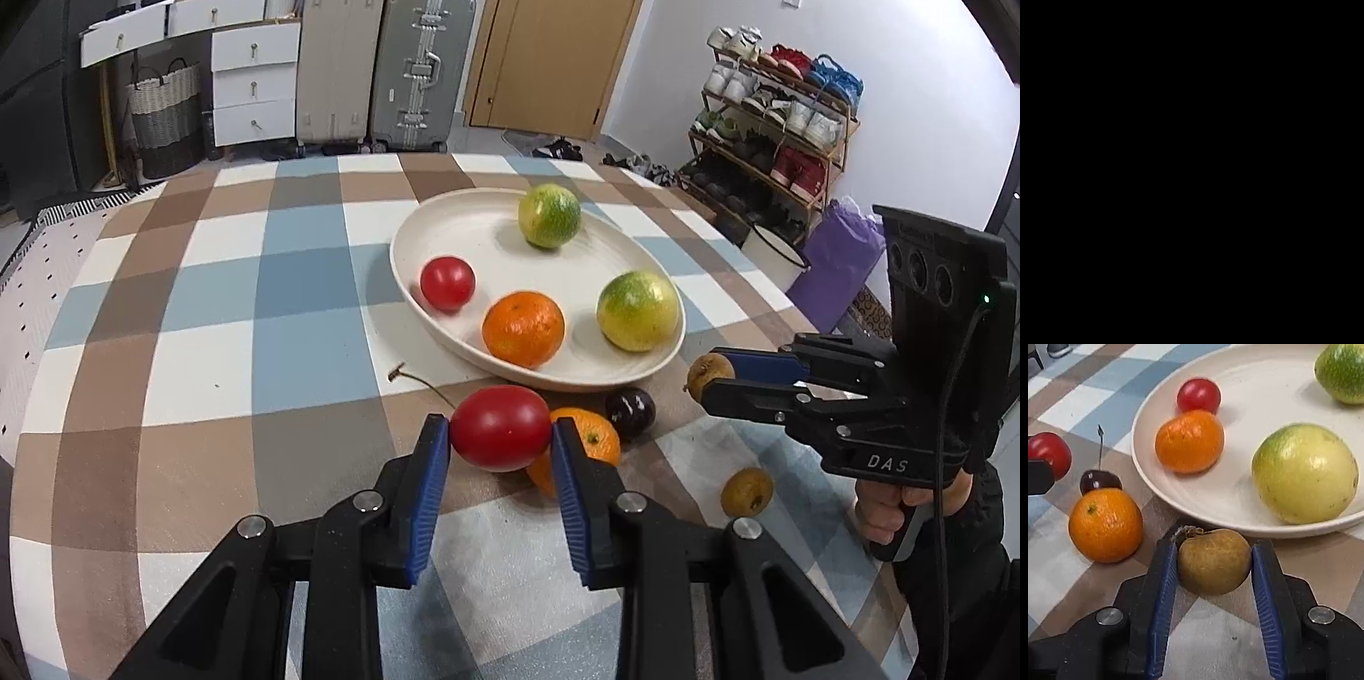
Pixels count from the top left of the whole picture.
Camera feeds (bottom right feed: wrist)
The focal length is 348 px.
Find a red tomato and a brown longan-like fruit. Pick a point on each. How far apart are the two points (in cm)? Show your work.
Red tomato: pixel (1050, 453), depth ≈ 15.2 cm
Brown longan-like fruit: pixel (1214, 560), depth ≈ 13.2 cm
Gap in the image plane ≈ 8.9 cm
Depth gap = 15.2 − 13.2 = 2.0 cm
Straight-line distance = √(gap in the image plane² + depth gap²) = √(8.9² + 2.0²) = 9.1 cm
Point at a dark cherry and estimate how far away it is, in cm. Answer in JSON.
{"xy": [1100, 480], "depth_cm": 25.2}
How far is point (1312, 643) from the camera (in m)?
0.074
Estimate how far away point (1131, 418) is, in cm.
36.7
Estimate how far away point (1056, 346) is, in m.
2.238
